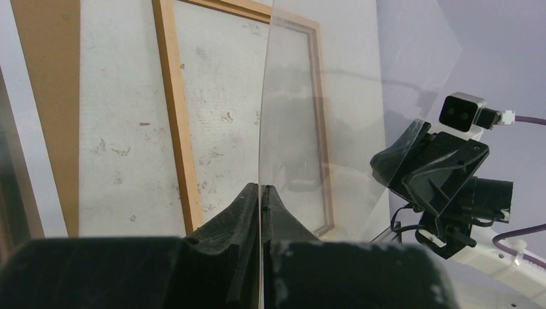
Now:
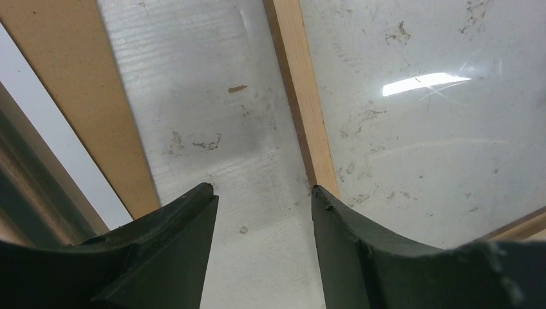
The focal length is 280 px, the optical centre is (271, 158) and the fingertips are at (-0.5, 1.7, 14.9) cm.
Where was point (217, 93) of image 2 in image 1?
[132, 123]
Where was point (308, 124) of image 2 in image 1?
[184, 155]
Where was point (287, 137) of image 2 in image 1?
[169, 157]
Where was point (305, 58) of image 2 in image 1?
[184, 116]
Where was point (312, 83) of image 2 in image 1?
[187, 131]
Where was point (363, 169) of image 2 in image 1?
[211, 187]
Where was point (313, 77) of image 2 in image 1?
[187, 128]
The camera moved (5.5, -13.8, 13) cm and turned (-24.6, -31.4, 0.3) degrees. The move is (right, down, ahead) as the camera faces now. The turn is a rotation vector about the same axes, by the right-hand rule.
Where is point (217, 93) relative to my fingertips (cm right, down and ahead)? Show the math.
In image 1: (132, 123)
Lens distortion: small
Corrected for the turn = (132, 123) rotated by (24.6, 31.4, -0.3) degrees = (290, -5)
Shift in y = -5 - 93 = -98 px
Pixels from centre = -5 - 158 = -163 px
Depth = (focal length · move down - pixels from centre · move ahead) / shift = (280 · (-13.8) - (-163) · 13) / (-98) = (-3864 - (-2119)) / (-98) = -1745 / (-98) = 17.8 cm
Right of the camera = (x - centre x) · depth / focal length = (217 - 271) · 17.8 / 280 = -3.4 cm
Down from the camera = (y - centre y) · depth / focal length = (93 - 158) · 17.8 / 280 = -4.1 cm
From the fingertips = (right, down, depth) - fingertips = (-3.4, -4.1, 17.8) - (-0.5, 1.7, 14.9) = (-2.9, -5.8, 2.9) cm
Would closing now pinch that exact spot? no
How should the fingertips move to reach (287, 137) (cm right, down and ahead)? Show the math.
In image 1: (169, 157)
Lens distortion: small
Corrected for the turn = (169, 157) rotated by (24.6, 31.4, -0.3) degrees = (327, 28)
Shift in y = 28 - 137 = -109 px
Pixels from centre = 28 - 158 = -130 px
Depth = (focal length · move down - pixels from centre · move ahead) / shift = (280 · (-13.8) - (-130) · 13) / (-109) = (-3864 - (-1690)) / (-109) = -2174 / (-109) = 19.9 cm
Right of the camera = (x - centre x) · depth / focal length = (287 - 271) · 19.9 / 280 = 1.1 cm
Down from the camera = (y - centre y) · depth / focal length = (137 - 158) · 19.9 / 280 = -1.5 cm
From the fingertips = (right, down, depth) - fingertips = (1.1, -1.5, 19.9) - (-0.5, 1.7, 14.9) = (1.6, -3.2, 5.0) cm
Would closing now pinch that exact spot? no
